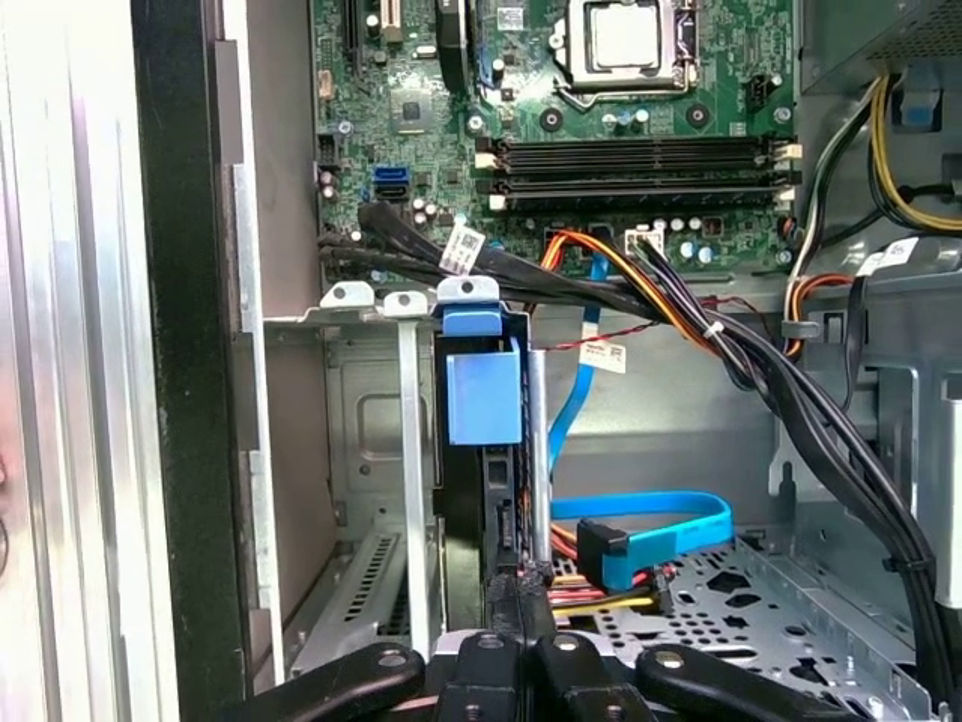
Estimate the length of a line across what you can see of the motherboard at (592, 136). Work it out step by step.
Real size ≈ 23.7 cm
Edges: (317, 136), (792, 136)
Size in pixels = 792 - 317 = 475 px
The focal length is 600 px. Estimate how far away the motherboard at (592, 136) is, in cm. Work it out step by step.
Depth = focal length × real size / size in pixels = 600 × 23.7 / 475 = 29.9 cm
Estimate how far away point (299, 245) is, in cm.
27.5
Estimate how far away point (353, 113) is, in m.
0.30
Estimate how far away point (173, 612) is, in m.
0.16
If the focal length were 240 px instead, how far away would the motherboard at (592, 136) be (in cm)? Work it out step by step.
Depth = focal length × real size / size in pixels = 240 × 23.7 / 475 = 12.0 cm
